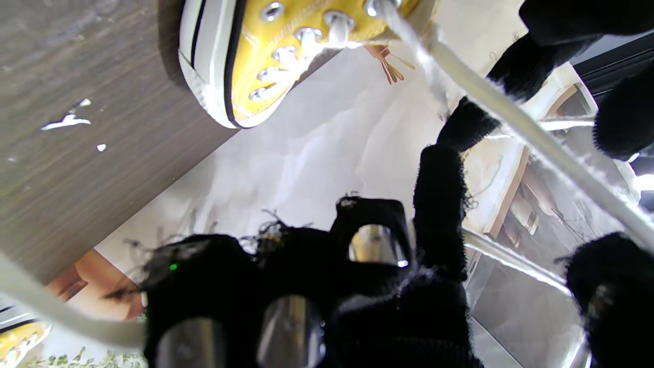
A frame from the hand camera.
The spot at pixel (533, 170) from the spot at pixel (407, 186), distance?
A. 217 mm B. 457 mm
B.

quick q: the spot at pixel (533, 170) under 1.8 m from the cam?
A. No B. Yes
B.

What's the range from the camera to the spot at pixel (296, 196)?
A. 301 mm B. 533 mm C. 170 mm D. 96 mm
B.

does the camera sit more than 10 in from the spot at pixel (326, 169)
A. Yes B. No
A.

